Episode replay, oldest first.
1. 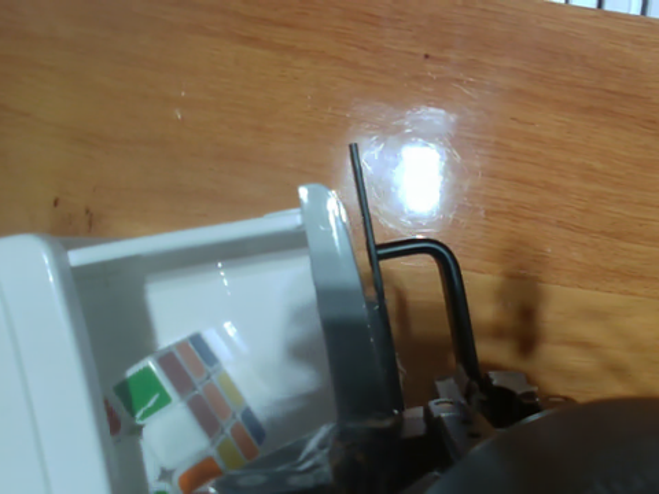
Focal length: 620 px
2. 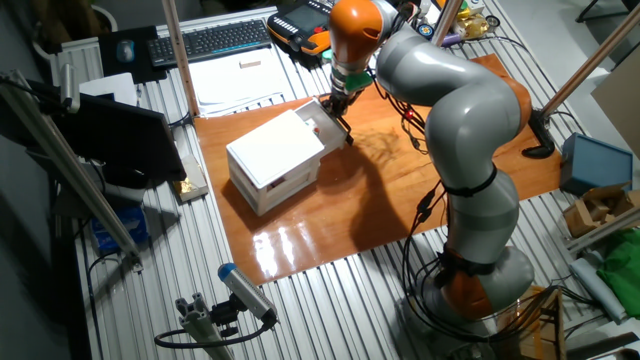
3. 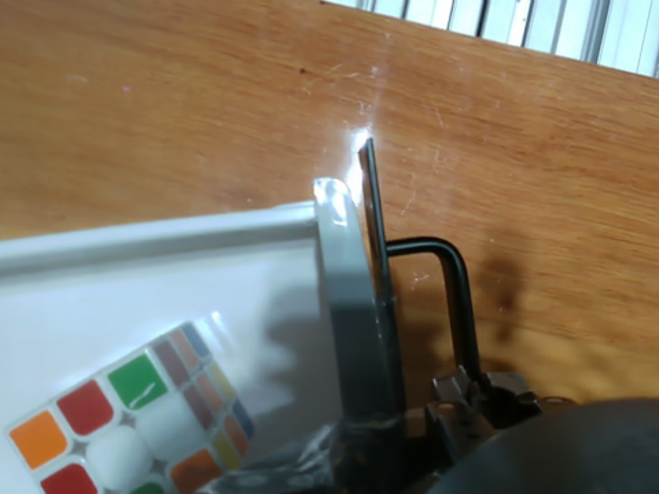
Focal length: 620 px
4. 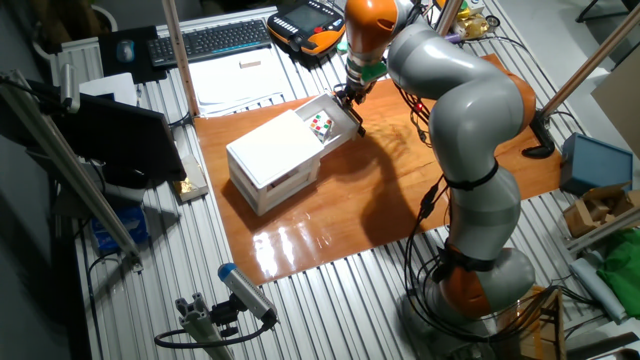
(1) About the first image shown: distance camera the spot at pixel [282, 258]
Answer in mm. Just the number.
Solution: 270
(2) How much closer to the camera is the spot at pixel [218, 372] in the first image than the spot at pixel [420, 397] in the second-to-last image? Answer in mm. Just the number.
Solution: 104
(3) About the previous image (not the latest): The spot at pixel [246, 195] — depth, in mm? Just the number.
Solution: 368
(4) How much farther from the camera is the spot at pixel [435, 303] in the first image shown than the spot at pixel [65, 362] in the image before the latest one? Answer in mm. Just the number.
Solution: 122
